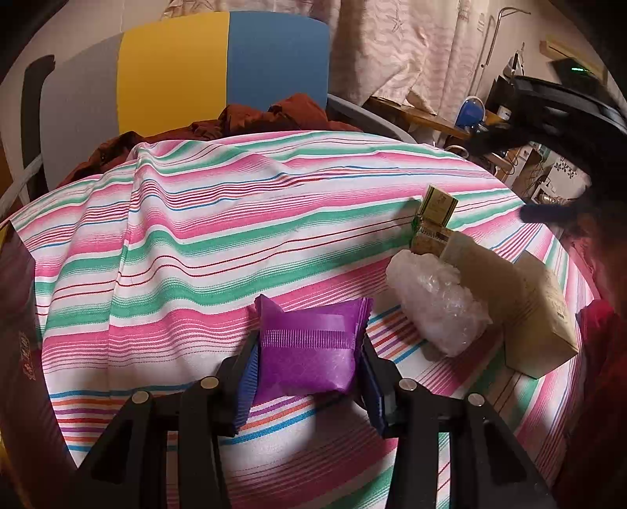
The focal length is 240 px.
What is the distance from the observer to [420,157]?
1.191 feet

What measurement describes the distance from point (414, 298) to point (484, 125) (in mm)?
2006

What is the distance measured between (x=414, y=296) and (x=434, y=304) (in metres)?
0.013

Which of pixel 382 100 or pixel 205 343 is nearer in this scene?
pixel 205 343

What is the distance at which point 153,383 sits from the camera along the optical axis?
0.092m

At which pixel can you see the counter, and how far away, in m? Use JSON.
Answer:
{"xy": [176, 251], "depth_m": 0.142}

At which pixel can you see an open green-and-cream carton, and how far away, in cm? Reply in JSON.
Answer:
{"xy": [428, 234], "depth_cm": 18.4}

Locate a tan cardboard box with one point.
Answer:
(537,309)

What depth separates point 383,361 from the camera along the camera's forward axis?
3.45 inches

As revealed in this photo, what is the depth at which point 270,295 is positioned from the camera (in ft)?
0.469

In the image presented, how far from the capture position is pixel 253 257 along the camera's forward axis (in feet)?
0.526

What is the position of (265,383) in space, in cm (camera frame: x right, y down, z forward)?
(-1.8, 4.6, 9.3)

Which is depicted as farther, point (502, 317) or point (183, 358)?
point (502, 317)

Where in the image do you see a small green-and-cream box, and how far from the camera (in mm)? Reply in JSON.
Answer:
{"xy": [439, 203], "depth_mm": 190}

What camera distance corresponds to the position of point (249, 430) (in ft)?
0.292

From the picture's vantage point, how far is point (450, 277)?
129 millimetres

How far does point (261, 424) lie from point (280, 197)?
0.588 feet

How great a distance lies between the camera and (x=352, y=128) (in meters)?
0.377

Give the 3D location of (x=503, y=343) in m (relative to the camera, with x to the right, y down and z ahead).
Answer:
(0.158, 0.056, 0.141)

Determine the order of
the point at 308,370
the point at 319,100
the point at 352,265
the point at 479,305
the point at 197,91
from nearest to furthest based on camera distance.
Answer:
the point at 308,370 → the point at 479,305 → the point at 352,265 → the point at 197,91 → the point at 319,100

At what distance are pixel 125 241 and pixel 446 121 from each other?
1.362 meters
